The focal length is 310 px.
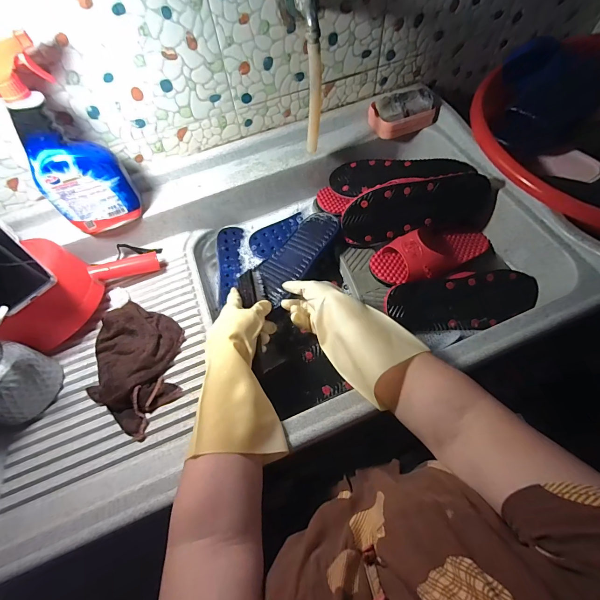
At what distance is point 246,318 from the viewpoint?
450 millimetres

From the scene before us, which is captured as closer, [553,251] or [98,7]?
[98,7]

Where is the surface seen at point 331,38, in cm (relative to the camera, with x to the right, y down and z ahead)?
(5.5, -45.2, 54.2)

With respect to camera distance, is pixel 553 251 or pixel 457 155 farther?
pixel 457 155

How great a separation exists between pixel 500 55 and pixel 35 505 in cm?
115.2

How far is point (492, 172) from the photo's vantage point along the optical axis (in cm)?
56.3

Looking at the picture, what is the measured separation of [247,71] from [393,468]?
64.7cm

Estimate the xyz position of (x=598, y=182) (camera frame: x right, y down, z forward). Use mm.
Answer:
(482, -190, 501)

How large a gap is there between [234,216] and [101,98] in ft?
0.92

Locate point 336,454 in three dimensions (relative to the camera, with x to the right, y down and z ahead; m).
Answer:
(0.065, 0.278, 0.564)

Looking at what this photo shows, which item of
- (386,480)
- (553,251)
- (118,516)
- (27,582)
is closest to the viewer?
(386,480)

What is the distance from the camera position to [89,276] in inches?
21.10

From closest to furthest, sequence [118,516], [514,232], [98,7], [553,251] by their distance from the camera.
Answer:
[118,516] → [98,7] → [553,251] → [514,232]

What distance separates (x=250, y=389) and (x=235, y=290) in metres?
0.21

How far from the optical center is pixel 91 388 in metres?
0.47

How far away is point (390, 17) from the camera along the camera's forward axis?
0.55m

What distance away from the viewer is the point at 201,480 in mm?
313

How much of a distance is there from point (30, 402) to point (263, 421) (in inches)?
13.67

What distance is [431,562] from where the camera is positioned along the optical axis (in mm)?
202

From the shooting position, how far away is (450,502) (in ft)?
0.76

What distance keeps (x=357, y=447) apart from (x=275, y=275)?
33.6 centimetres

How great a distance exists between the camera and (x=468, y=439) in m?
0.28

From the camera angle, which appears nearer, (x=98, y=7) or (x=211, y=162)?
(x=98, y=7)
